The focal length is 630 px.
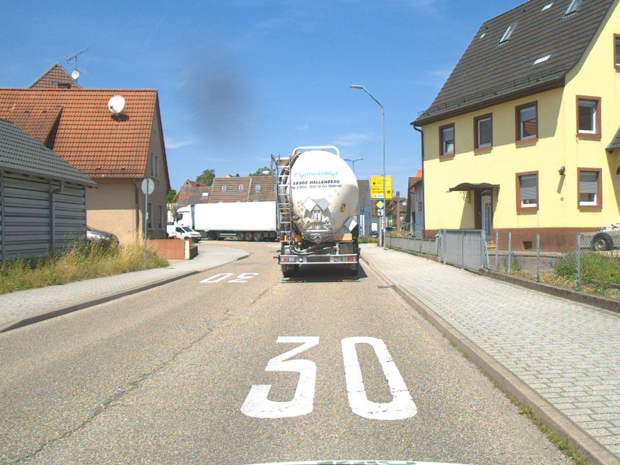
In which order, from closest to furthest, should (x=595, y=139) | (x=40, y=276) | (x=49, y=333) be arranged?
(x=49, y=333) → (x=40, y=276) → (x=595, y=139)

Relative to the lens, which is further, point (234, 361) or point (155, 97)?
point (155, 97)

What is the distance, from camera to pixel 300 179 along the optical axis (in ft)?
58.9

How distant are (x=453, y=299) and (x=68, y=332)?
22.7 ft

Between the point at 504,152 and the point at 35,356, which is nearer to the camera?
the point at 35,356

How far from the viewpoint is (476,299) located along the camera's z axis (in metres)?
11.9

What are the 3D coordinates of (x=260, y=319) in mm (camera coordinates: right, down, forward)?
(-844, 1430, 10820)

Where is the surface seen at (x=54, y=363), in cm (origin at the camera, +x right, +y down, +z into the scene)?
(-296, 144, 736)

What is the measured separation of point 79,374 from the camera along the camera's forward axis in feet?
22.1

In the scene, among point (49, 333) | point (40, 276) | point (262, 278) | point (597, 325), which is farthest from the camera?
point (262, 278)

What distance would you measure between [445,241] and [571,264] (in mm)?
8229

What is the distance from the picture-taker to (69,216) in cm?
2118

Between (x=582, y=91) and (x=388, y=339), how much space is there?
66.8 ft

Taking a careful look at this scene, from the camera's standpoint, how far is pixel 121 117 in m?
34.7

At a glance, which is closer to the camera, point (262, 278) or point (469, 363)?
point (469, 363)

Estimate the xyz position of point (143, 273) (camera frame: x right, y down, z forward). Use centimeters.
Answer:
(-571, 134, 2179)

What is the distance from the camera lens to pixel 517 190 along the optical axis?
27380mm

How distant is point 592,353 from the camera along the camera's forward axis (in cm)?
666

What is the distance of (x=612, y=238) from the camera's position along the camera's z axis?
57.2ft

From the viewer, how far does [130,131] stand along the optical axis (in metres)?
34.1

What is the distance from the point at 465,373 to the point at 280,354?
7.46 feet

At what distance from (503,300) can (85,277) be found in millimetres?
12390

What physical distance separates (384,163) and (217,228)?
3670 cm
